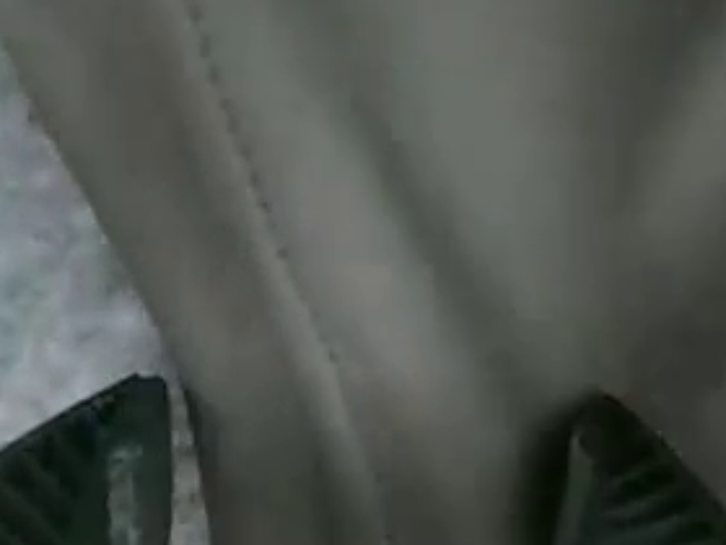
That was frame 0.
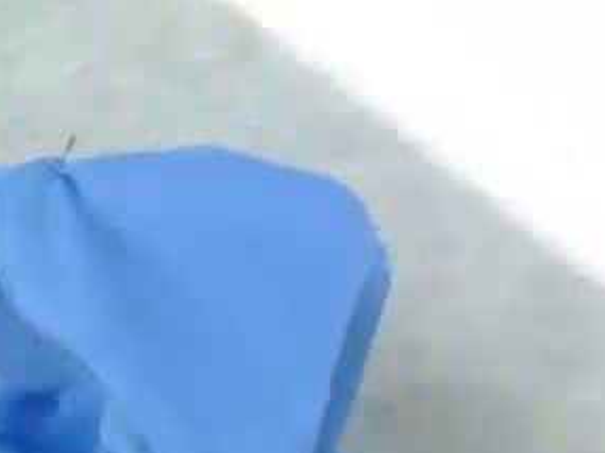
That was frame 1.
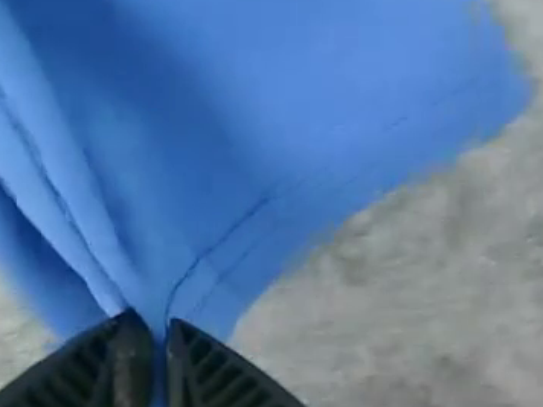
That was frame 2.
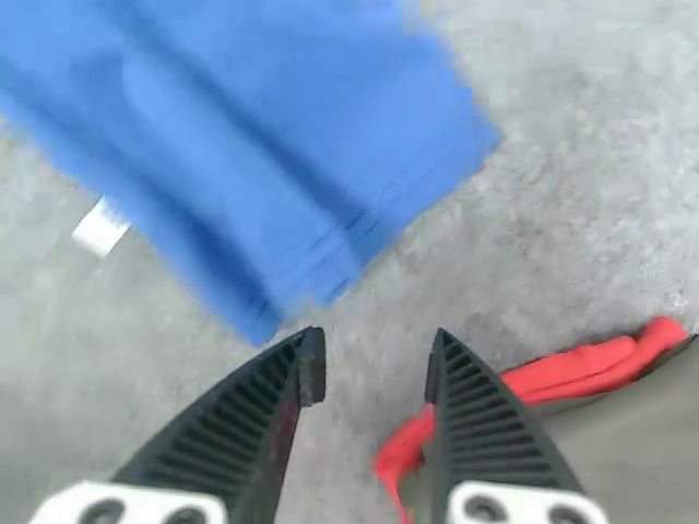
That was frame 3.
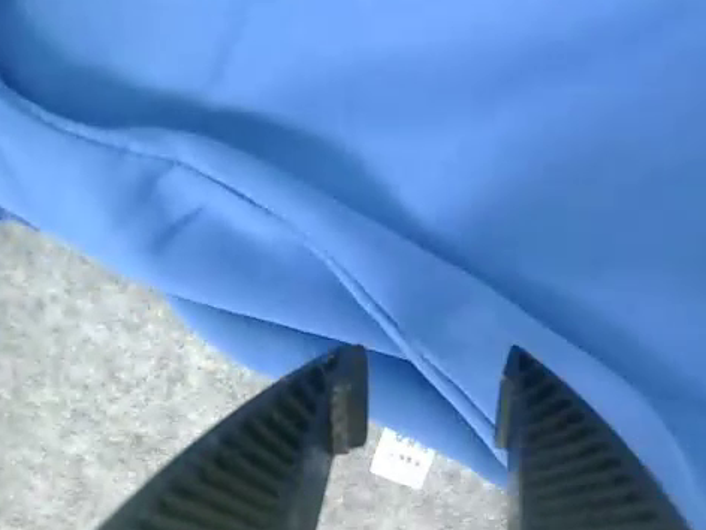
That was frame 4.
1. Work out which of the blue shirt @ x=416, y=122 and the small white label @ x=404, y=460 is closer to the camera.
the blue shirt
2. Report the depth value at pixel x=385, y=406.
0.174 m
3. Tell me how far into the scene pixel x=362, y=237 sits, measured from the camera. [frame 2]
0.203 m
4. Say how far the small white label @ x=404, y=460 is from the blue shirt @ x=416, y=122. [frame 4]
0.099 m
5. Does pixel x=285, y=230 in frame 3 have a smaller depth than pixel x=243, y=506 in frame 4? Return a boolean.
false
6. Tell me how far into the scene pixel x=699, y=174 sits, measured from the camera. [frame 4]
0.141 m
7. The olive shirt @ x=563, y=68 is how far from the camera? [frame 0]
0.112 m
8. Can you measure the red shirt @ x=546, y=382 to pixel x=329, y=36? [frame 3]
0.190 m
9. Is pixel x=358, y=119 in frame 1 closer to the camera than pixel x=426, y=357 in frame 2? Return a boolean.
false
